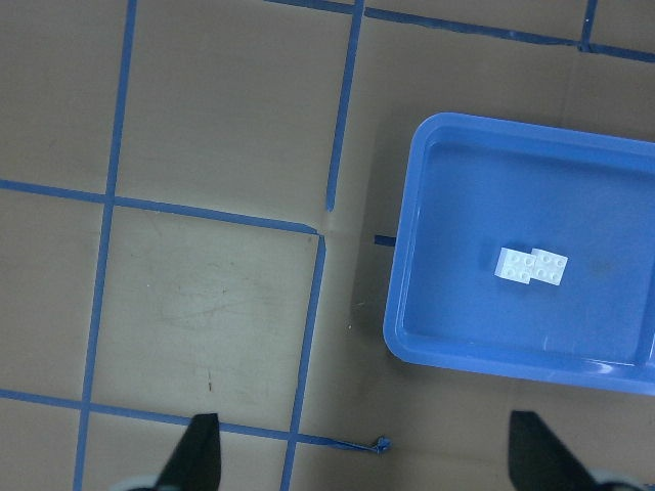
(1) Going 30 cm along the direction the fingers point: short of the tray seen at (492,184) still?
A) Yes B) No
Solution: A
(2) Compute the lateral displacement of the tray from the center of the fingertips.
A) 17 cm to the left B) 17 cm to the right
Solution: B
(3) Q: Based on the wrist camera image, which vertical direction must the end effector shift to point directly at the tray?
A) up B) down
Solution: A
